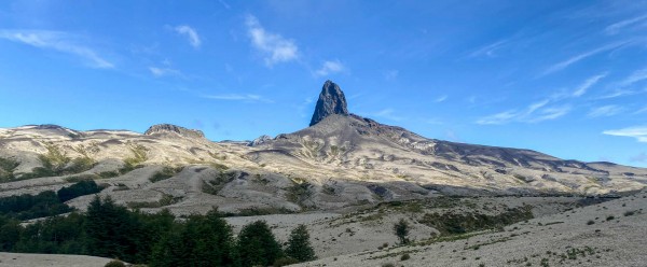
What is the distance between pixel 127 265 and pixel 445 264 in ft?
152

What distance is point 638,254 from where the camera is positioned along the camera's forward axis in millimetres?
32000

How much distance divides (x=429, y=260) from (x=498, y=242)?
937cm

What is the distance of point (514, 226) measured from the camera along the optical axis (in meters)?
64.1

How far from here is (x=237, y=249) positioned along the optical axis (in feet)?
215

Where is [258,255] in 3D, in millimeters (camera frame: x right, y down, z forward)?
(-9445, 17720, 65812)

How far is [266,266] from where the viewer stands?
214 ft

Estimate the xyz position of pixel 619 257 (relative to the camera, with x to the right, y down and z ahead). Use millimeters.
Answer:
(20919, 8802, 32125)

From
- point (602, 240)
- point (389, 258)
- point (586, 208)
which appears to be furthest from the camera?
point (586, 208)

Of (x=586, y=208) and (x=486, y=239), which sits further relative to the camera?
(x=586, y=208)

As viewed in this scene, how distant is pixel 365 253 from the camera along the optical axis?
59.3 meters

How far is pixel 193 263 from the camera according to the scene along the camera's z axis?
2346 inches

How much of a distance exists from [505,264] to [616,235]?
495 inches

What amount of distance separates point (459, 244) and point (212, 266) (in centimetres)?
3172

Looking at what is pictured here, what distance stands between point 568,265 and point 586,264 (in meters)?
1.08

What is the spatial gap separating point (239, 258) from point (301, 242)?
12.5m

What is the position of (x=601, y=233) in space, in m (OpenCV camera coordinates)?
(25.43, 9.13, 41.62)

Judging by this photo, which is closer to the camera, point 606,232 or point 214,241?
point 606,232

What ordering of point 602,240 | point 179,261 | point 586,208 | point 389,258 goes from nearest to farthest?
1. point 602,240
2. point 389,258
3. point 179,261
4. point 586,208

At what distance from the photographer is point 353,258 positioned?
181 feet

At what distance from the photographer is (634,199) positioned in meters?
79.2

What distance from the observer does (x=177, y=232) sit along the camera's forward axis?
69.4 meters

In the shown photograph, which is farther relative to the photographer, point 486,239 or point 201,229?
point 201,229
